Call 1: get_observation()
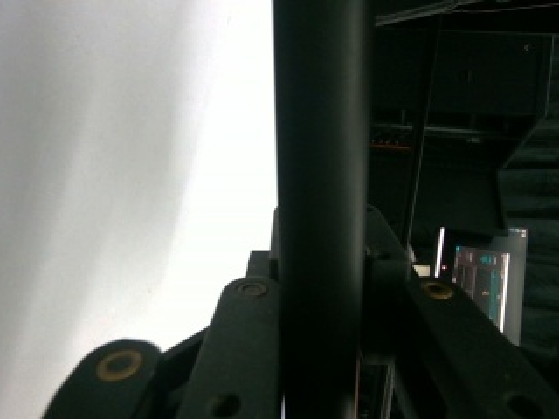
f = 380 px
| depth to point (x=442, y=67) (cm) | 154.3 |
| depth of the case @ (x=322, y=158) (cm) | 5.3 |
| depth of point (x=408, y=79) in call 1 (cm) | 154.2 |
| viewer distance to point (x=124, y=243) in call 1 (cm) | 15.5 |
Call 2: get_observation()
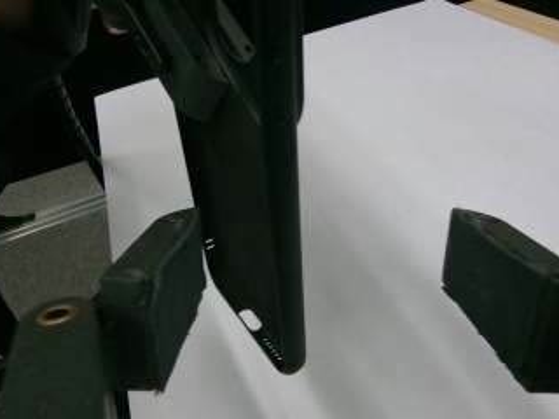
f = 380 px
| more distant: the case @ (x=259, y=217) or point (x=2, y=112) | point (x=2, y=112) |
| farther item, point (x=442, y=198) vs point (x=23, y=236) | point (x=23, y=236) |
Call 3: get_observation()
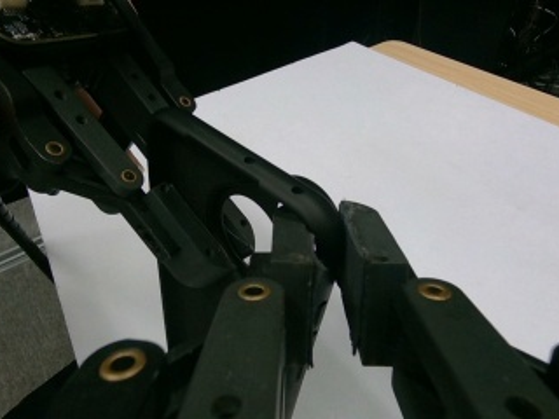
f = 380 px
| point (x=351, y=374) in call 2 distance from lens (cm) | 19.7 |
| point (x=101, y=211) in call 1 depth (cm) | 14.2 |
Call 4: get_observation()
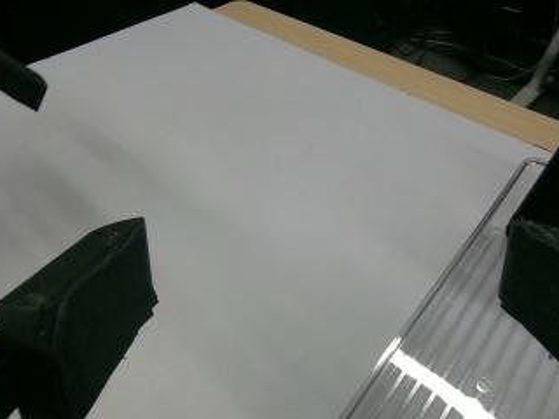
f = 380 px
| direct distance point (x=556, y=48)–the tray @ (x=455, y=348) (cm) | 159.5 |
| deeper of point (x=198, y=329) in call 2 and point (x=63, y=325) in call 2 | point (x=198, y=329) in call 2 |
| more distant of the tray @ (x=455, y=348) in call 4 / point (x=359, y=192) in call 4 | point (x=359, y=192) in call 4 |
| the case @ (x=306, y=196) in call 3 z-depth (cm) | 9.4 |
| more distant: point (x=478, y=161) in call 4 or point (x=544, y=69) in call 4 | point (x=544, y=69) in call 4 |
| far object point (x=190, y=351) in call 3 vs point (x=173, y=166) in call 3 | point (x=173, y=166) in call 3 |
